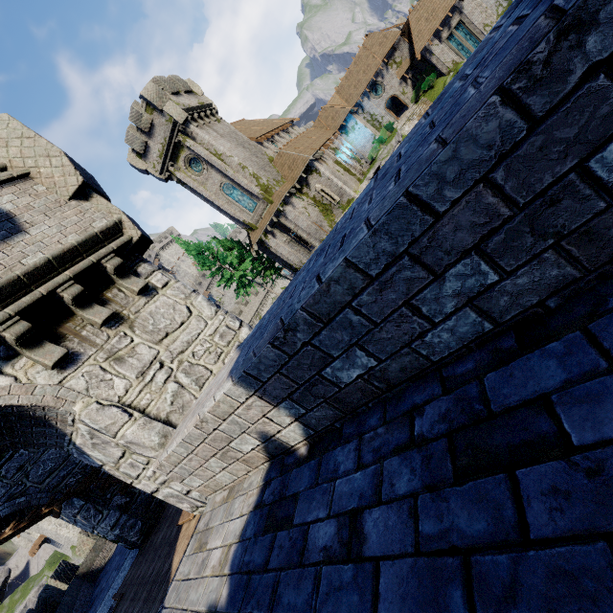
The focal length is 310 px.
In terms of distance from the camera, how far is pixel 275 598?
2.14 meters

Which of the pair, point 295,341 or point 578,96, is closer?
point 578,96

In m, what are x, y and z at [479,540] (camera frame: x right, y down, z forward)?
(0.71, 0.96, 1.26)

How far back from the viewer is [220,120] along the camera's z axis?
31219mm

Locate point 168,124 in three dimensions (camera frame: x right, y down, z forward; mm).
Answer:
(-12192, -15989, 27000)

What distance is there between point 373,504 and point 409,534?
0.37 metres

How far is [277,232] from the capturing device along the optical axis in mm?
31391

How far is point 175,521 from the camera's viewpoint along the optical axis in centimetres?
800

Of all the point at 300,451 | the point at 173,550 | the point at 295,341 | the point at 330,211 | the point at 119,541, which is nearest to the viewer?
the point at 295,341

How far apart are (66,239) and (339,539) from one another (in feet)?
21.3

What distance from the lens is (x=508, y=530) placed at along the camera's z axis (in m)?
1.19

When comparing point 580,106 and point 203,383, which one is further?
point 203,383

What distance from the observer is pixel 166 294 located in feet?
21.9

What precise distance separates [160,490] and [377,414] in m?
5.56

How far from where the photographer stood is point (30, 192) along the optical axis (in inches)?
228

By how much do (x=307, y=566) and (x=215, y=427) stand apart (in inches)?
66.7

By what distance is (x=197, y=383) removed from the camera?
587 cm

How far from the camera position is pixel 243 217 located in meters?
31.1

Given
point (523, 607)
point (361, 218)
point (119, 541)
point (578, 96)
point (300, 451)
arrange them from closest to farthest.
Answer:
1. point (523, 607)
2. point (578, 96)
3. point (361, 218)
4. point (300, 451)
5. point (119, 541)

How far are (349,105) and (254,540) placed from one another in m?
48.0

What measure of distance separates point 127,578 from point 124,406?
792cm

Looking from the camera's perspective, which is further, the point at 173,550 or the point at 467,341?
the point at 173,550

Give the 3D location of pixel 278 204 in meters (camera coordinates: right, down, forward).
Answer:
(-2.69, -9.71, 29.17)
